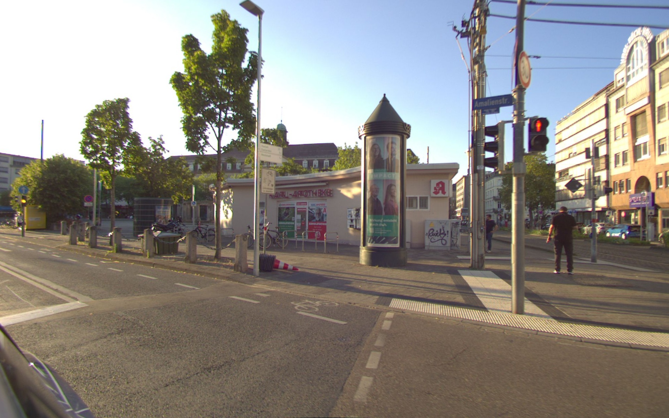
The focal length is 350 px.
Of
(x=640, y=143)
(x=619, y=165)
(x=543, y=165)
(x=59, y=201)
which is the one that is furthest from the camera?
(x=543, y=165)

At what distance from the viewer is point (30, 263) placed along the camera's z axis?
11.6 m

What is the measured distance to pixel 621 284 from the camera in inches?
293

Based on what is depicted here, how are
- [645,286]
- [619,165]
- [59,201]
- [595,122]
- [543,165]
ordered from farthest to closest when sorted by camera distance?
[543,165]
[595,122]
[619,165]
[59,201]
[645,286]

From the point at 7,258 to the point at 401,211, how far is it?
14.1 meters

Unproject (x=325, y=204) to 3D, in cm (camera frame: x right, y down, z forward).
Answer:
(-22, -17, 2063)

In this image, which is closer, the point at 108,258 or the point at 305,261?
the point at 305,261

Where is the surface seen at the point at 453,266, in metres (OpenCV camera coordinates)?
(3.66, 1.70, 10.26)

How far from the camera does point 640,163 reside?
38.4 m

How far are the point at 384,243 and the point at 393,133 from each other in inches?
131

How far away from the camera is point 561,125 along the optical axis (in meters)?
59.0

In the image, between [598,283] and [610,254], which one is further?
[610,254]

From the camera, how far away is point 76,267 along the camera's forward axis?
10.9 metres

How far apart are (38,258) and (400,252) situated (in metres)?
13.5

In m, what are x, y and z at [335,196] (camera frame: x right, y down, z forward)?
(0.32, -0.64, 19.88)

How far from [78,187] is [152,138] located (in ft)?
40.0

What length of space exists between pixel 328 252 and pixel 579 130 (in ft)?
182

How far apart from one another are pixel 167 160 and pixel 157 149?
1.54 m

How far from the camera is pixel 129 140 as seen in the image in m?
17.9

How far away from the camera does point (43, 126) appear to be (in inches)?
1394

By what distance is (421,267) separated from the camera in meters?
10.2

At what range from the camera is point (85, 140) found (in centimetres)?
1643

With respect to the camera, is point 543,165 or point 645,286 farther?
point 543,165
